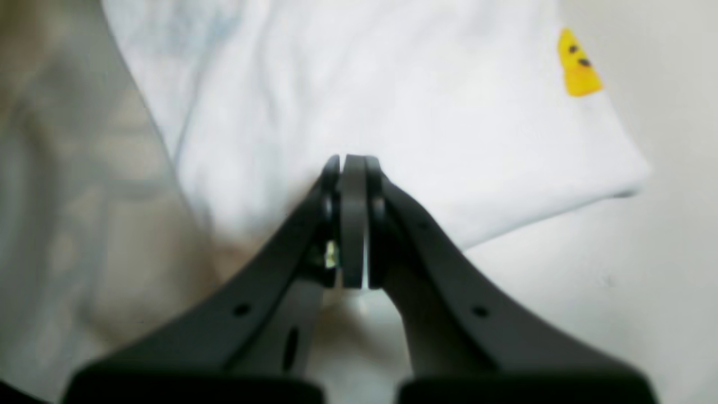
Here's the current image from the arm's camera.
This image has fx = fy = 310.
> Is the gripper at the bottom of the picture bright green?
No, it's black.
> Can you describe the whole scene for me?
A white piece of fabric with a yellow, dark-spotted patch near one edge lies on a light, slightly shiny surface. A black gripper reaches in from the bottom, with its fingertips at the fabric. The left side is blurry, with brownish and grey tones.
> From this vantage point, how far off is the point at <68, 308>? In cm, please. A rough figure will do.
Maybe 18 centimetres.
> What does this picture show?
A black gripper is positioned over a white cloth with a small yellow patch, lying on a pale surface.
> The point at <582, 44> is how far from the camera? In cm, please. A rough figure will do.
About 16 centimetres.
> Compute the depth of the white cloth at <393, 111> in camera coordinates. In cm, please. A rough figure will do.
Somewhere near 16 centimetres.
